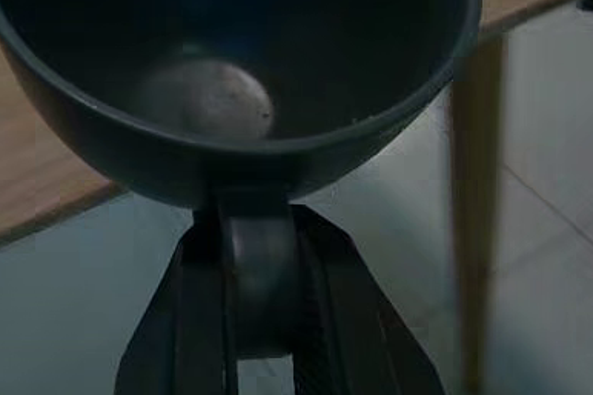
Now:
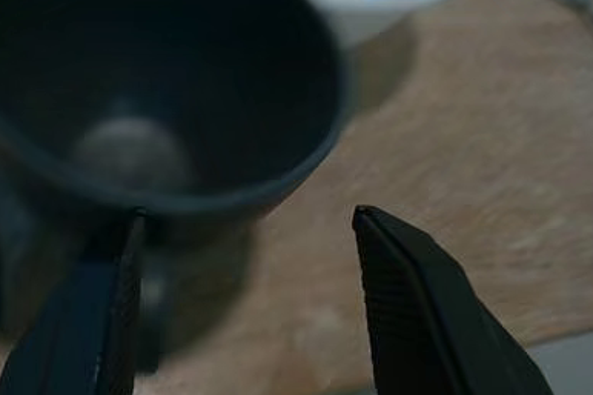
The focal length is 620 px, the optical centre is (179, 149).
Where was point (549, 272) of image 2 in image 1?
hidden
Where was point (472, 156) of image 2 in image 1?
out of view
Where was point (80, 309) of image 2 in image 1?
on the gripper
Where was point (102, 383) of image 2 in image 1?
on the gripper
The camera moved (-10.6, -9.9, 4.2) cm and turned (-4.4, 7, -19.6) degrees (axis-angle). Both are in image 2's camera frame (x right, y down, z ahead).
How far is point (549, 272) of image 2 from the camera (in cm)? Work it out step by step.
In image 1: hidden, so can't triangulate
Depth by eye ≈ 20.3 cm
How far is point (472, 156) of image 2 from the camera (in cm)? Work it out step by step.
In image 1: out of view, so can't triangulate
Depth by eye ≈ 22.4 cm
